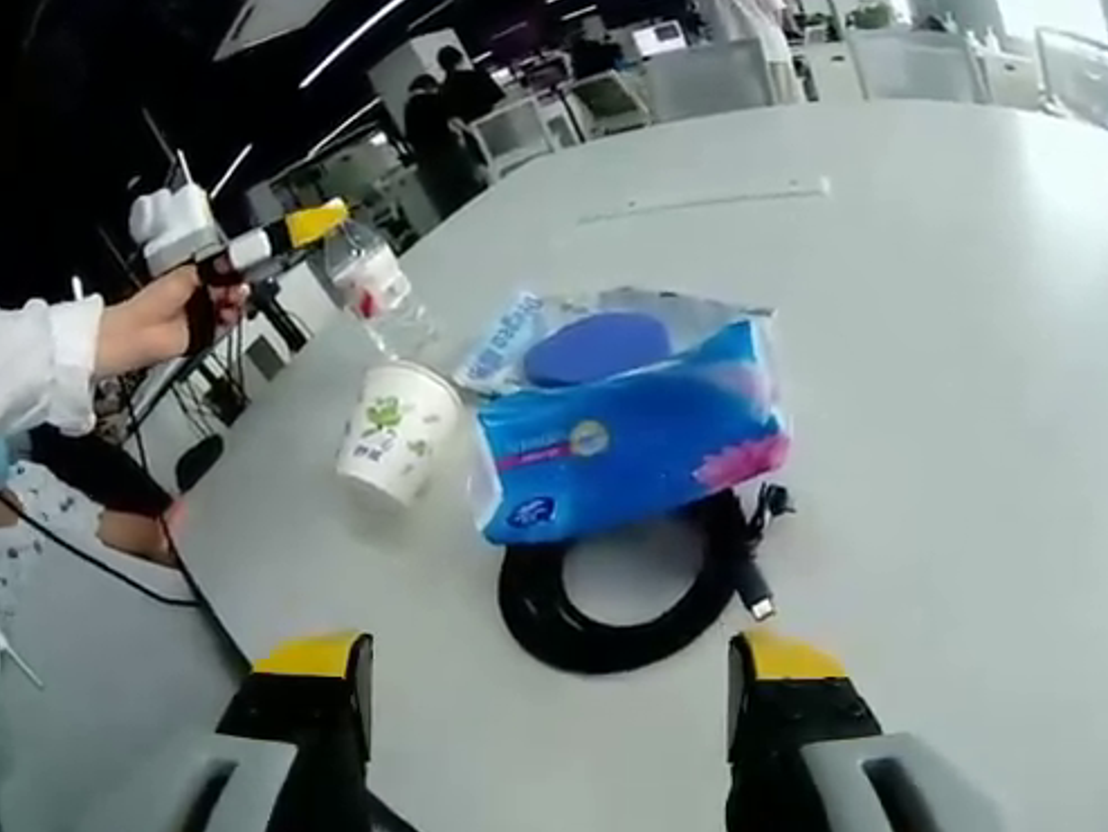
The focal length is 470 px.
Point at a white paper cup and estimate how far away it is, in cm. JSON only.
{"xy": [410, 408], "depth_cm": 27.7}
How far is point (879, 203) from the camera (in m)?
0.32
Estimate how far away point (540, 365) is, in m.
0.32
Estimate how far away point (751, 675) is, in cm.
8.3
